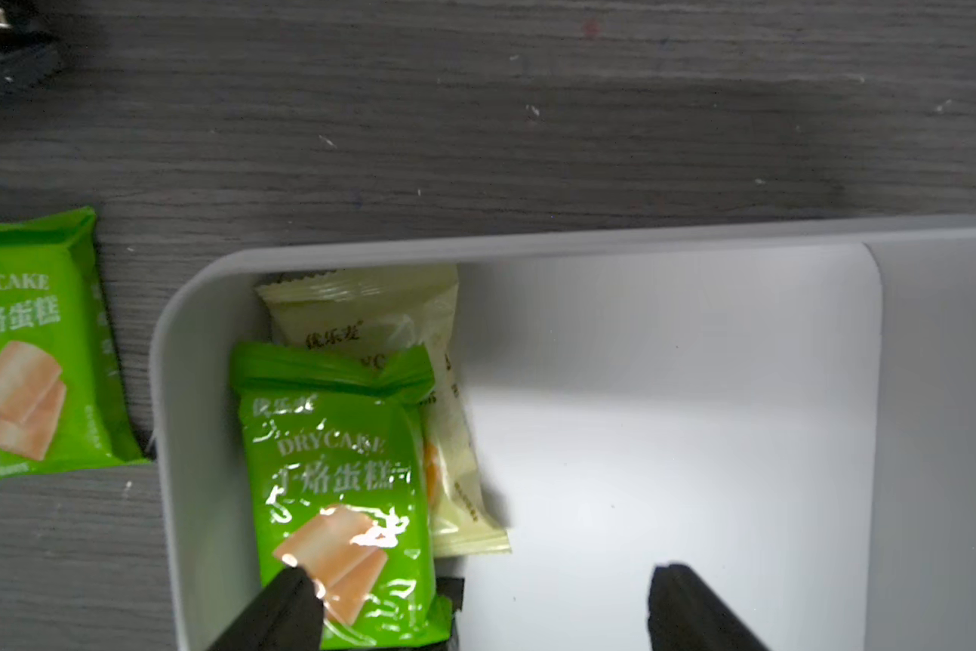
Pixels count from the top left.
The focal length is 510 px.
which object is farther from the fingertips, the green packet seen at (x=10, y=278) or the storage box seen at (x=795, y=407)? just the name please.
green packet
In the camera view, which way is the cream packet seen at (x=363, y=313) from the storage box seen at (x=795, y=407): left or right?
left
